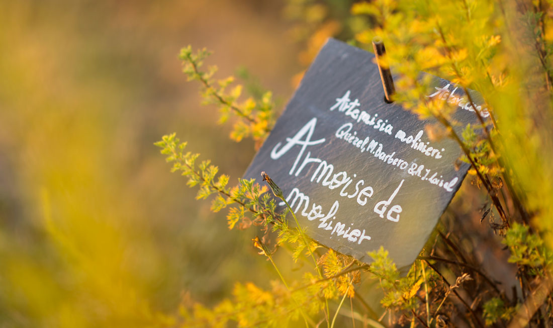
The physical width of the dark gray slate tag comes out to 151 millimetres.
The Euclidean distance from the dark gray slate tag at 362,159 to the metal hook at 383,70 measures 67 millimetres.
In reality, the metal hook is 8 millimetres wide.
